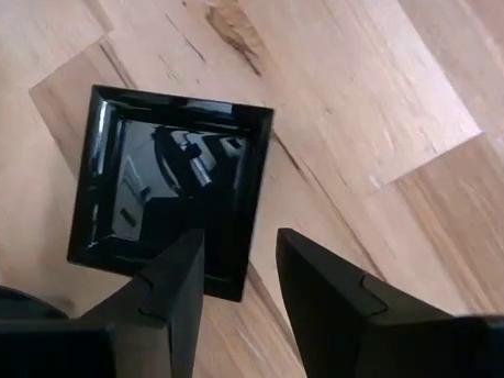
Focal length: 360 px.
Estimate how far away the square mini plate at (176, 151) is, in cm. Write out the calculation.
True size ≈ 6.7 cm
Edges: (79, 177), (256, 205)
Apparent size = √((256 − 79)² + (205 − 177)²) = 179 px
Depth = focal length × true size ÷ apparent size = 360 × 6.7 ÷ 179 = 13.5 cm
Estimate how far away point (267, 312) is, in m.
0.128
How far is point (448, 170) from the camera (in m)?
0.117
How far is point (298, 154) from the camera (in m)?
0.126
